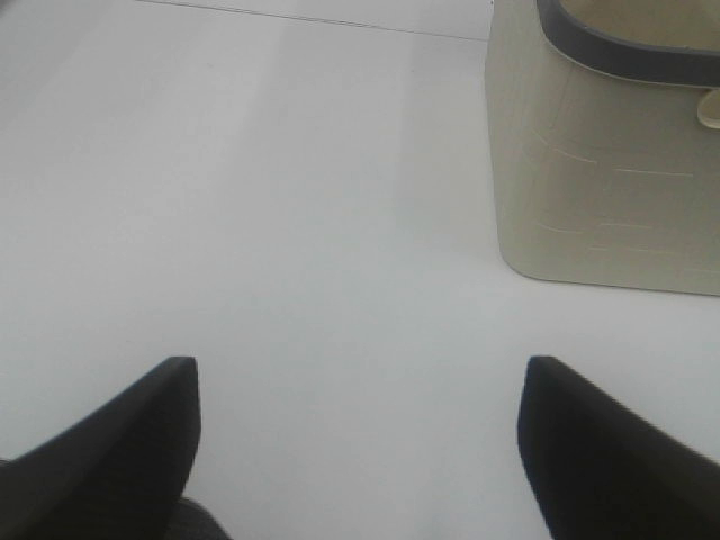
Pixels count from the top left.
Of the beige basket at 596,191 and the spot at pixel 234,65, the more remote from the camera is the spot at pixel 234,65.
The nearer to the camera, of the spot at pixel 145,459 and the spot at pixel 330,249, is the spot at pixel 145,459.
The vector from the beige basket at 596,191 to the spot at pixel 374,360 has a length of 7.3 inches.
In camera coordinates, the spot at pixel 341,326 has a depth of 16.2 inches.
Measured from the camera, the spot at pixel 374,360 is 15.5 inches away.
Relative to the camera, the spot at pixel 566,262 sits at a depth of 16.6 inches.
distance from the spot at pixel 416,264 to the spot at pixel 330,249 is roughly 2.8 inches
